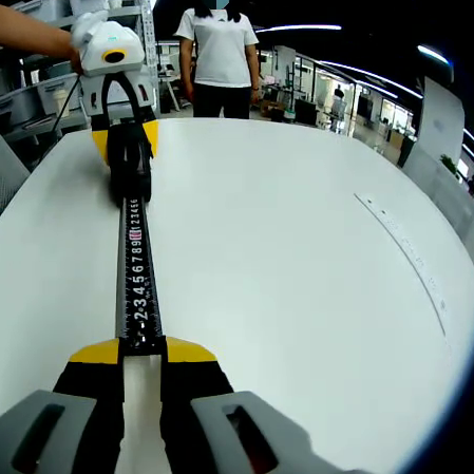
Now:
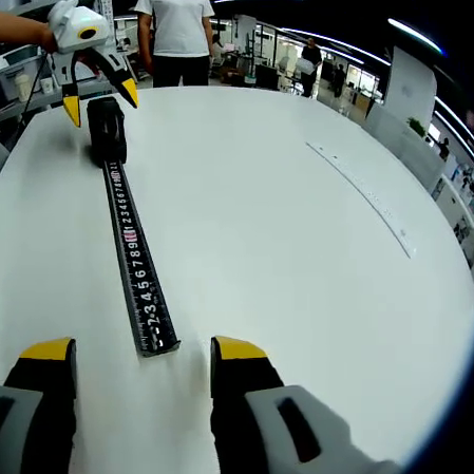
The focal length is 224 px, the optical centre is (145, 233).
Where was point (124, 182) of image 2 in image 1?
[141, 226]
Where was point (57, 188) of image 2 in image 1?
[68, 221]
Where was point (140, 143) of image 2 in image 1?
[169, 178]
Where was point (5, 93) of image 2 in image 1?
[44, 106]
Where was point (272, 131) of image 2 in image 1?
[315, 174]
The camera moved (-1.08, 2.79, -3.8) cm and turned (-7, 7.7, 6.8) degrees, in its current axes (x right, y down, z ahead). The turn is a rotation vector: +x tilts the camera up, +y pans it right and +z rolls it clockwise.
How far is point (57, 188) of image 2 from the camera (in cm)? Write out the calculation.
In image 1: (68, 221)
Lens distortion: too large to triangulate
Estimated depth ~ 27.1 cm
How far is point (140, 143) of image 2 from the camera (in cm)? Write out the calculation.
In image 1: (169, 178)
Lens distortion: too large to triangulate
Estimated depth ~ 33.3 cm
